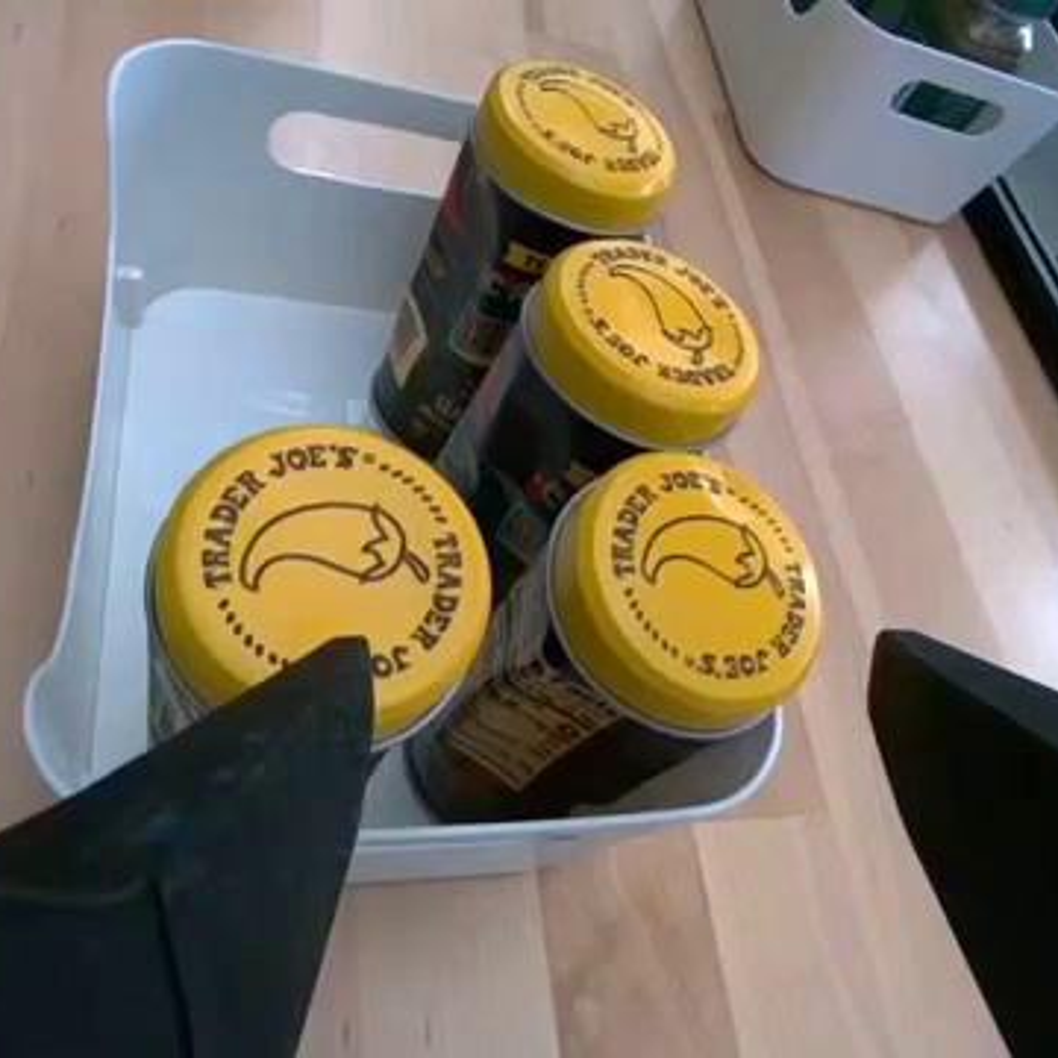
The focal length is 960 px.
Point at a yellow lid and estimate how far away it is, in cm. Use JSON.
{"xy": [318, 539], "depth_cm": 13.9}
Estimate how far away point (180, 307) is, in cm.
28.7
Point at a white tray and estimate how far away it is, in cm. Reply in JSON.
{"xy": [265, 251], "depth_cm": 28.7}
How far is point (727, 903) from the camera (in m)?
0.253
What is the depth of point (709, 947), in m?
0.246
